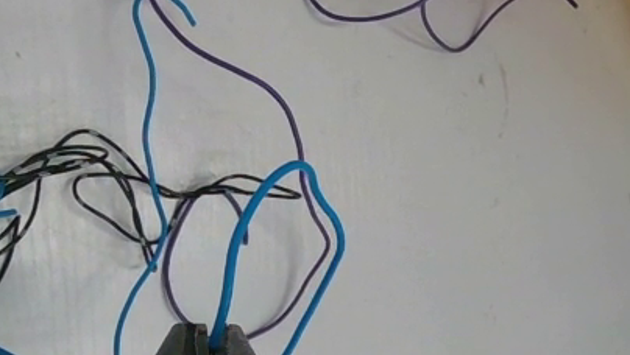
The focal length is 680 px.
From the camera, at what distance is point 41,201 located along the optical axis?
0.217 m

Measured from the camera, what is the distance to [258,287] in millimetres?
268

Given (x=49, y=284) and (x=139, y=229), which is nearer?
(x=49, y=284)

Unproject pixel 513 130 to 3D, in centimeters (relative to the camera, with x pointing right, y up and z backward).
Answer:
(9.7, 2.3, -36.1)

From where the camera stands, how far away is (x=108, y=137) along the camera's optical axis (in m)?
0.232

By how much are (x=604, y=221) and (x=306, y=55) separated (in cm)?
22.2

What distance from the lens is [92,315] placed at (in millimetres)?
227

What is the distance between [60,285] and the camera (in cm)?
22.0

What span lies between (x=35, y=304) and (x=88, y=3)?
0.344 ft

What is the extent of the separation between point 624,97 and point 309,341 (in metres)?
0.250

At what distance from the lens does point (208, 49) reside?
0.257 m

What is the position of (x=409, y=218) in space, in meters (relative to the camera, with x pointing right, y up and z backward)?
(0.041, -0.020, -0.318)

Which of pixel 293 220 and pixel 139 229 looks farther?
pixel 293 220

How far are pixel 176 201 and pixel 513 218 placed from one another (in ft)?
0.625

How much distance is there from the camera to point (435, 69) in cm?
32.8

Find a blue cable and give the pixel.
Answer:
(242, 223)

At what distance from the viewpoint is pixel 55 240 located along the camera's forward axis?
0.720ft

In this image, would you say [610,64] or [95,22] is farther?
[610,64]
